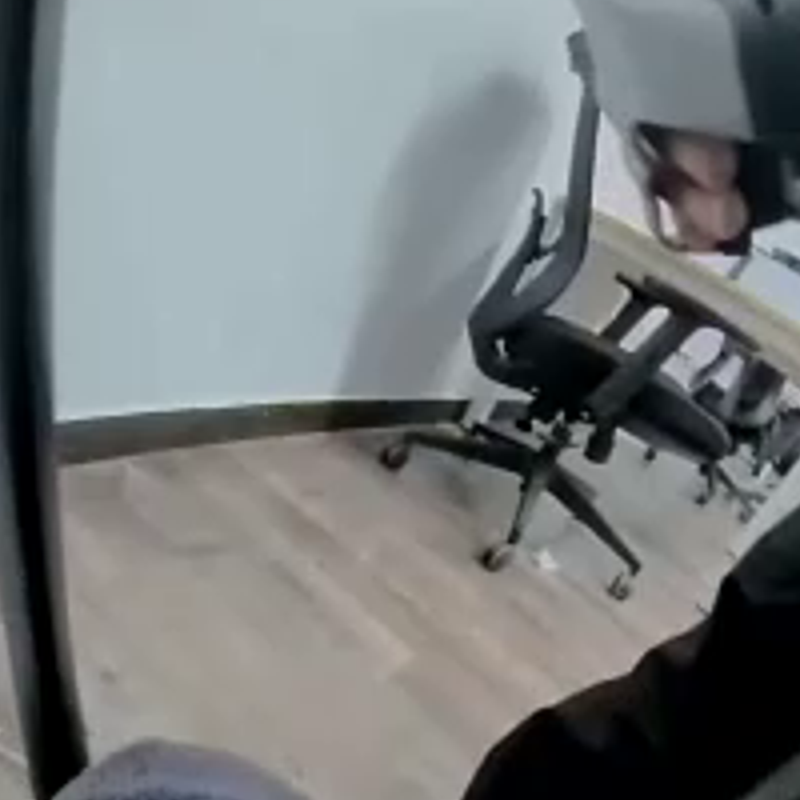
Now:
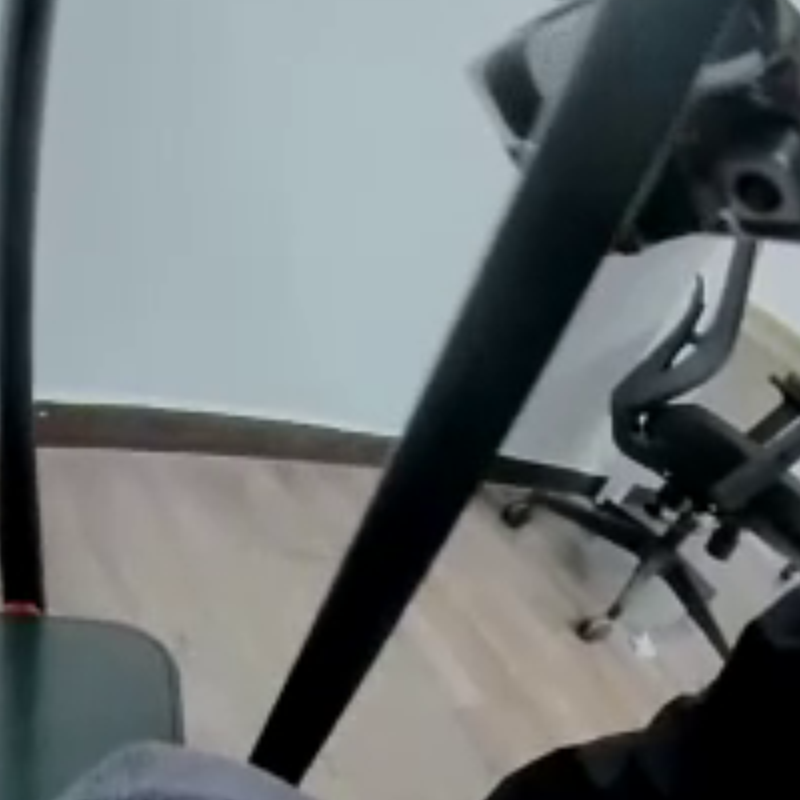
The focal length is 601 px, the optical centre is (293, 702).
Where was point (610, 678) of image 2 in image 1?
[529, 606]
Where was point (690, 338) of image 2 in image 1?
[537, 252]
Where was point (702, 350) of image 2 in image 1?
[552, 262]
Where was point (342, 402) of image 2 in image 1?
[202, 380]
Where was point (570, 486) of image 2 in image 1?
[436, 416]
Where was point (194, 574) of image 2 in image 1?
[97, 599]
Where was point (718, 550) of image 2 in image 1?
[595, 454]
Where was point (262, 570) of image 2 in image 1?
[165, 577]
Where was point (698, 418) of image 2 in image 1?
[559, 331]
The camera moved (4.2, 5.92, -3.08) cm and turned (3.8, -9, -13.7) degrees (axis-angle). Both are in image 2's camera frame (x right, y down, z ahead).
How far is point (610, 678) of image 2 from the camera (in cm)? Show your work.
Match in image 1: (529, 606)
Lens distortion: too large to triangulate
Depth ≈ 115.0 cm
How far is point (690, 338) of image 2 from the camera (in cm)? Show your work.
Match in image 1: (537, 252)
Lens distortion: too large to triangulate
Depth ≈ 106.9 cm
